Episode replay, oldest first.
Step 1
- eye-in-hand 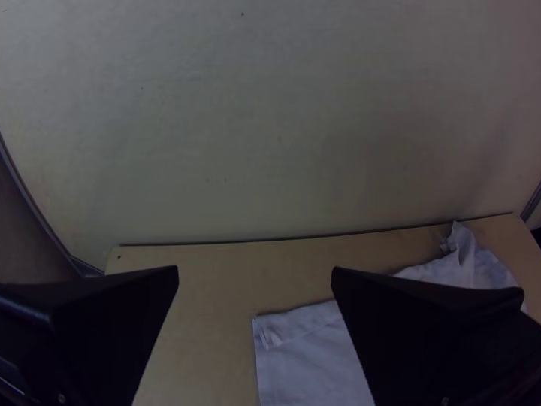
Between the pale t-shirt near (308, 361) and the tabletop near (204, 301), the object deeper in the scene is the tabletop.
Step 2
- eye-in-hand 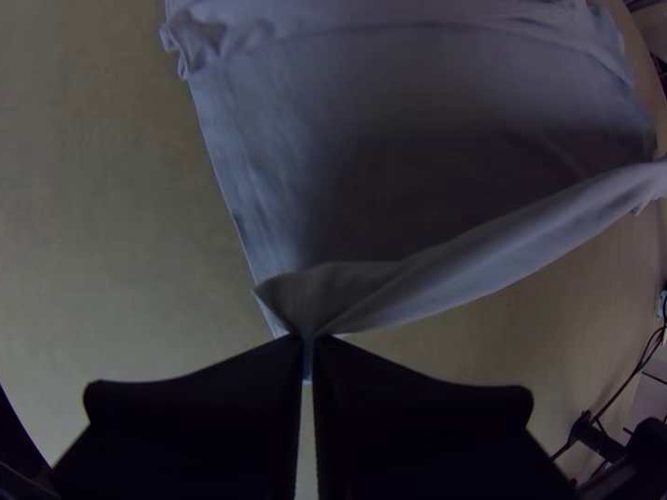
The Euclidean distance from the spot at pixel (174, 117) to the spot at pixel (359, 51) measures 13.2 centimeters.
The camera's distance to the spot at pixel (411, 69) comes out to 19.7 centimeters.
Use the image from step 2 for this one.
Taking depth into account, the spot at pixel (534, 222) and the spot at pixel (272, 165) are 20.1 centimeters apart.
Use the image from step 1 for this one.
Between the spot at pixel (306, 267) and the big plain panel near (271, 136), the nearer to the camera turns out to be the big plain panel near (271, 136).
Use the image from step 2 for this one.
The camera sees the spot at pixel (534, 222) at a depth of 21.8 centimeters.
